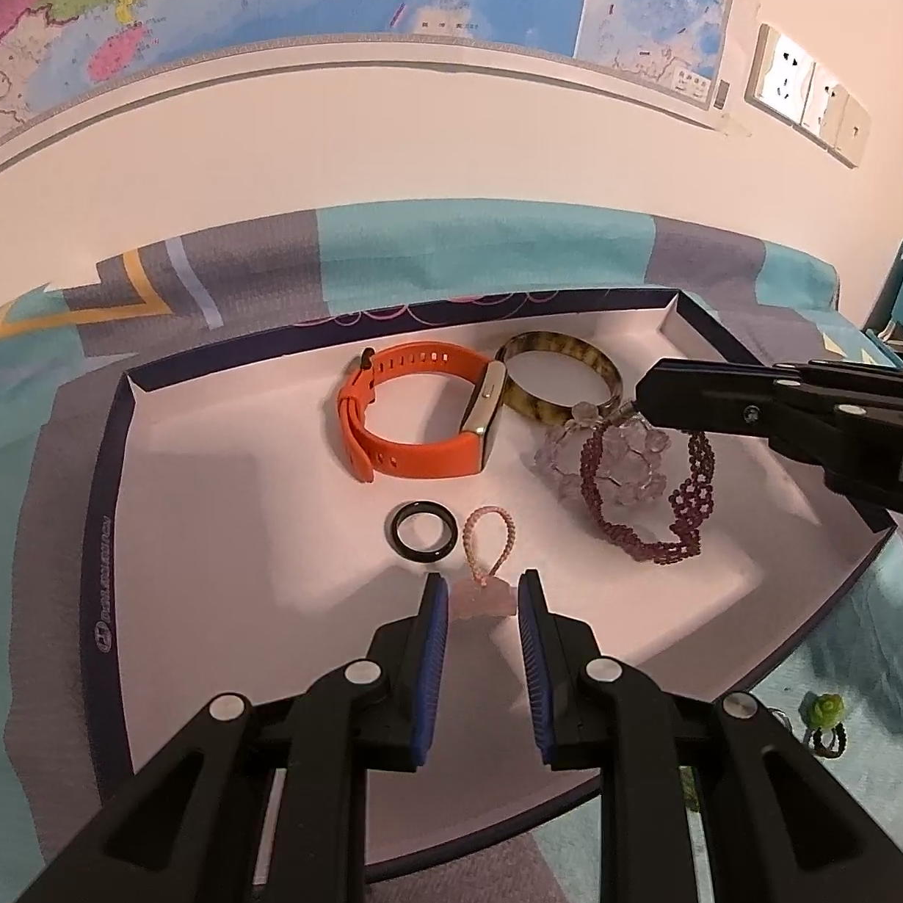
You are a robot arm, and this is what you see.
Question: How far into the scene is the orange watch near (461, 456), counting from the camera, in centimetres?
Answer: 16.1 centimetres

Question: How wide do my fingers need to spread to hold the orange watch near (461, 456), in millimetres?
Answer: 60 millimetres

